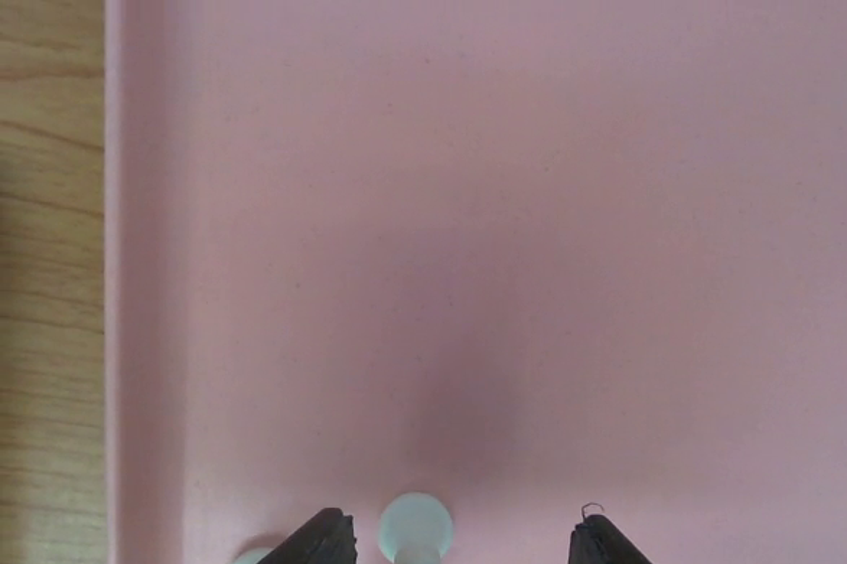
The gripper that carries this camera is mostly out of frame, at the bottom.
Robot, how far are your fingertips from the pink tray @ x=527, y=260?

0.06 metres.

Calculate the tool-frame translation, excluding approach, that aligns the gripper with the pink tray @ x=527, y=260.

Right: 0.01 metres, up: 0.04 metres.

